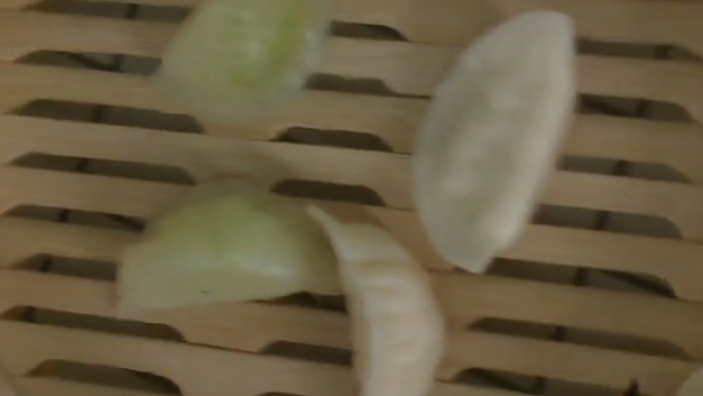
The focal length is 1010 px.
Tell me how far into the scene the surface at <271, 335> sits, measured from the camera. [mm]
264 mm
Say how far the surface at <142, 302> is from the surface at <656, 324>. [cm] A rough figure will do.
13 cm
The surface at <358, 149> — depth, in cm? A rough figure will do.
27 cm
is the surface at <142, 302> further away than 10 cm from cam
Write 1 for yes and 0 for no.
1
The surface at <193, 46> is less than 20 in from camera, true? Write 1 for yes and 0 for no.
1
